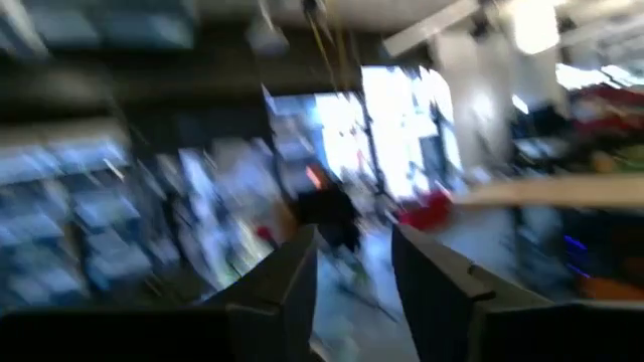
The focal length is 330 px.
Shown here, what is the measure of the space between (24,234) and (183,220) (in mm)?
1279

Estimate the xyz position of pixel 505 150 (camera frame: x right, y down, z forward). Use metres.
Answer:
(2.112, -0.364, 3.869)

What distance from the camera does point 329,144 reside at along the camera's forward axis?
3.416 meters

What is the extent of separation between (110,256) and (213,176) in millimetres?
1146

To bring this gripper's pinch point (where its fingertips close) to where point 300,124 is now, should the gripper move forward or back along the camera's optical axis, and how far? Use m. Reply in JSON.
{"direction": "forward", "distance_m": 3.209}

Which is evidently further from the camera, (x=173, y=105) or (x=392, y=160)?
(x=392, y=160)

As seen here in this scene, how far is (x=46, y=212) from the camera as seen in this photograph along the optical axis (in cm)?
279.5

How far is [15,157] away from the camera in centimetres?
273.3

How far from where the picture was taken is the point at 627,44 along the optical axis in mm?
3129

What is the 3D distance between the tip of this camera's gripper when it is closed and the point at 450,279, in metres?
0.044

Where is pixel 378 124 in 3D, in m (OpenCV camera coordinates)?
(0.555, -0.623, 3.587)

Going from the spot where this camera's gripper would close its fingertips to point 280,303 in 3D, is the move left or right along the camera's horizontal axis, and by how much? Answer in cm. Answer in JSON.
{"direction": "left", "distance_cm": 1.9}

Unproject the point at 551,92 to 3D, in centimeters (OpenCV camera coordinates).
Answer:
(247.9, -98.6, 358.5)

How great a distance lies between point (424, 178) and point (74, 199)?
345.6cm

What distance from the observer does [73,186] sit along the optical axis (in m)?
2.840

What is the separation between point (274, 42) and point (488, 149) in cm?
271.5

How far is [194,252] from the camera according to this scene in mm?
3053

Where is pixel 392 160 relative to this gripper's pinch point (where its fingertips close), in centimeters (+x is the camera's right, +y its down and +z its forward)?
(70.5, -24.6, 351.2)

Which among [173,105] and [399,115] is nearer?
[173,105]

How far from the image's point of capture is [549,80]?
3.576 metres

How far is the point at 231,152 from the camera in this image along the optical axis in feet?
10.339

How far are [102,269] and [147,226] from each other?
0.528m

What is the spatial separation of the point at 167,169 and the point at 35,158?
1052mm

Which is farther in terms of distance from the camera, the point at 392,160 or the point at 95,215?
the point at 392,160

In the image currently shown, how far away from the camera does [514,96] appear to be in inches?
150.25
